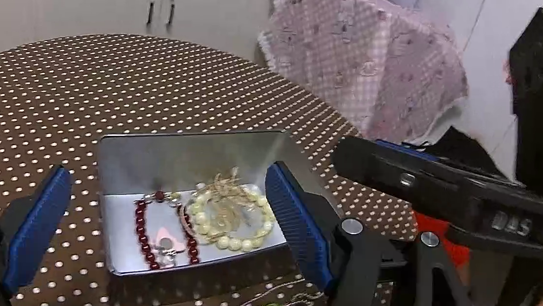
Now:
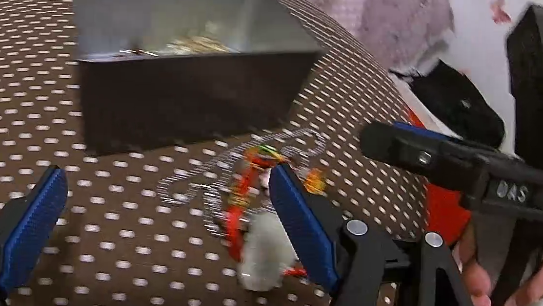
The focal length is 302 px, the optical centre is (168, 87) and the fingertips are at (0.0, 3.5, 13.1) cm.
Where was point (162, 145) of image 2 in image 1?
[181, 301]
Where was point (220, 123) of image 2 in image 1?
[237, 276]
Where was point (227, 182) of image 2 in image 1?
out of view
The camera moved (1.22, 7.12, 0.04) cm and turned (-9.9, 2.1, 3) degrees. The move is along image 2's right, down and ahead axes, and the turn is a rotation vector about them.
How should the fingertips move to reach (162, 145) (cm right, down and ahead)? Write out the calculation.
Match in image 1: (181, 301)
Lens distortion: too large to triangulate
Estimated depth ≈ 17.5 cm
Right of the camera = (x − centre x) × depth / focal length = (162 − 168) × 17.5 / 302 = -0.3 cm
Down from the camera = (y − centre y) × depth / focal length = (145 − 87) × 17.5 / 302 = 3.4 cm
From the fingertips = (right, down, depth) − fingertips = (-0.3, 3.4, 17.5) − (0.0, 3.5, 13.1) = (-0.3, -0.1, 4.4) cm
Between the fingers? no
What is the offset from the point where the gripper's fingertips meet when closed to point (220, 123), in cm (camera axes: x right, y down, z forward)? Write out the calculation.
Match in image 1: (237, 276)
Lens distortion: too large to triangulate
Estimated depth ≈ 17.7 cm
Right of the camera = (x − centre x) × depth / focal length = (220 − 168) × 17.7 / 302 = 3.0 cm
Down from the camera = (y − centre y) × depth / focal length = (123 − 87) × 17.7 / 302 = 2.1 cm
From the fingertips = (right, down, depth) − fingertips = (3.0, 2.1, 17.7) − (0.0, 3.5, 13.1) = (3.0, -1.4, 4.6) cm
Between the fingers? no
